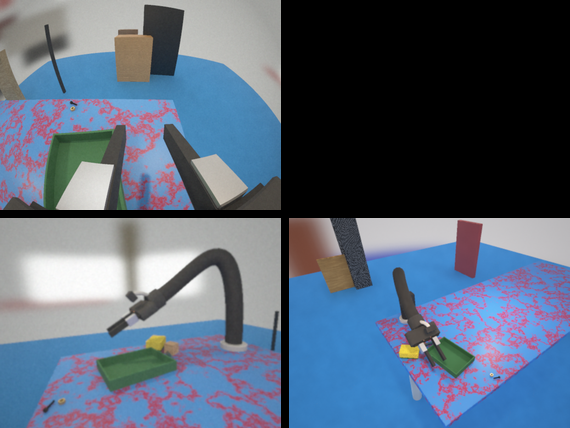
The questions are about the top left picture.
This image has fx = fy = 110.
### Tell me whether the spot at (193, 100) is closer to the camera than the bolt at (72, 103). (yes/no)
No.

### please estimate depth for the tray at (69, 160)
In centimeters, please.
16.8

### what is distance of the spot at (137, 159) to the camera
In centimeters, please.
18.9

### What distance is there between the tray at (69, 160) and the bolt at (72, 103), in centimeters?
17.7

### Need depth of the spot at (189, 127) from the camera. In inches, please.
54.7

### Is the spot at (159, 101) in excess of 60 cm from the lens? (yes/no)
No.

